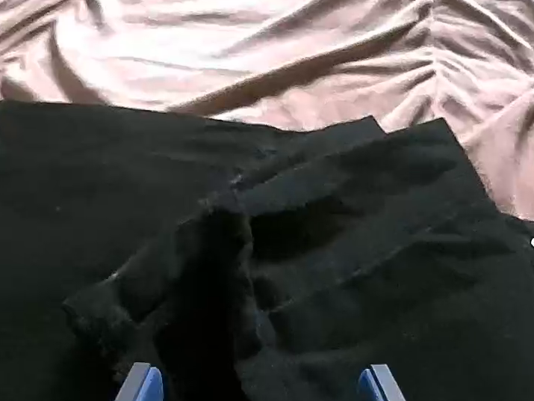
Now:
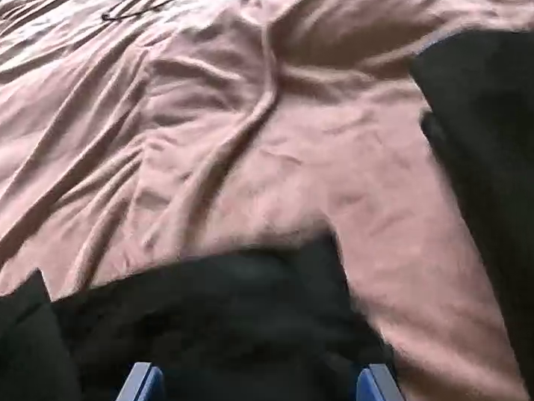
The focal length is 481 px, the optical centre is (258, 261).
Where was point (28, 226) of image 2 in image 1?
[295, 75]
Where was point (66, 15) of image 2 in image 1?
out of view
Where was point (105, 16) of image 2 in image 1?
out of view
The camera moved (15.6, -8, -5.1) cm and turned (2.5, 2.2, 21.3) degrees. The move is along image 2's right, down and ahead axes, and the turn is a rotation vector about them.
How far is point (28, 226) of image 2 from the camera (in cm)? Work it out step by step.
Same point in image 1: (295, 75)
Lens distortion: too large to triangulate
Depth ≈ 36.0 cm
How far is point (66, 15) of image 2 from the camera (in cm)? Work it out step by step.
Same point in image 1: out of view, so can't triangulate
Depth ≈ 60.9 cm
